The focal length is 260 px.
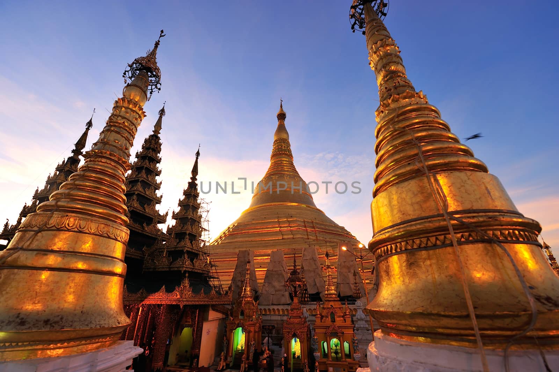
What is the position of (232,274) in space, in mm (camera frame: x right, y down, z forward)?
(-3113, 5789, 16828)

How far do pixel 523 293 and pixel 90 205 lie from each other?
11.6 ft

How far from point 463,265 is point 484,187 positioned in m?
0.55

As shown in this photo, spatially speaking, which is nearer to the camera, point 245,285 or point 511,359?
point 511,359

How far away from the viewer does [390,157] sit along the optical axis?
6.88 feet

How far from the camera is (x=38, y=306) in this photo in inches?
82.4

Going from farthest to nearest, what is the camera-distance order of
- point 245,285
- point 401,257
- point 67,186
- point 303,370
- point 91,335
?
point 245,285, point 303,370, point 67,186, point 91,335, point 401,257

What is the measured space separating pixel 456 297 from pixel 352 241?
63.1 ft

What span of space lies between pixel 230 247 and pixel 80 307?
56.5ft

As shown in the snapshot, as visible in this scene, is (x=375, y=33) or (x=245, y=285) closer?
(x=375, y=33)

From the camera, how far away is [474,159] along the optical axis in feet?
5.96

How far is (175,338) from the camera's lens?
11.1 meters

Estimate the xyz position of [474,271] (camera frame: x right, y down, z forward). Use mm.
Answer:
(1031, 452, 1353)

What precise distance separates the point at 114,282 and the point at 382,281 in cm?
256

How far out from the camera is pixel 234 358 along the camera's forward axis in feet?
32.6

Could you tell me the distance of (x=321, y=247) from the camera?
17.9 metres

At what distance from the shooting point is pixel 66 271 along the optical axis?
2.29 m

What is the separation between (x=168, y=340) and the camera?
32.0 feet

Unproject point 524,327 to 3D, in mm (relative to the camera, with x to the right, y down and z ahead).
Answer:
(1081, 624, 1129)

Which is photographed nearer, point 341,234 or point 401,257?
point 401,257

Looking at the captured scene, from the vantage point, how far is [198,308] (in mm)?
10516

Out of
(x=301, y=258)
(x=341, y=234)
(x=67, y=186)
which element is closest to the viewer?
(x=67, y=186)

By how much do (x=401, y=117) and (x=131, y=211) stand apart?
14.1 meters
